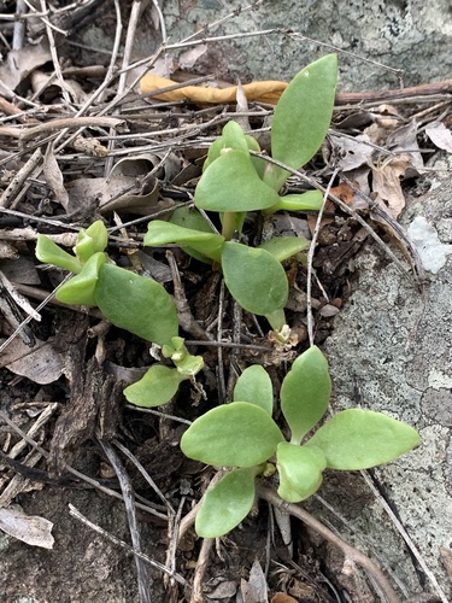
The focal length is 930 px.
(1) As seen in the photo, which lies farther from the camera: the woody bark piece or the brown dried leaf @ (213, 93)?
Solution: The brown dried leaf.
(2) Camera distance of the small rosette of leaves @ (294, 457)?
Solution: 0.429 metres.
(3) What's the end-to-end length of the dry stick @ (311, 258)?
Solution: 0.090 metres.
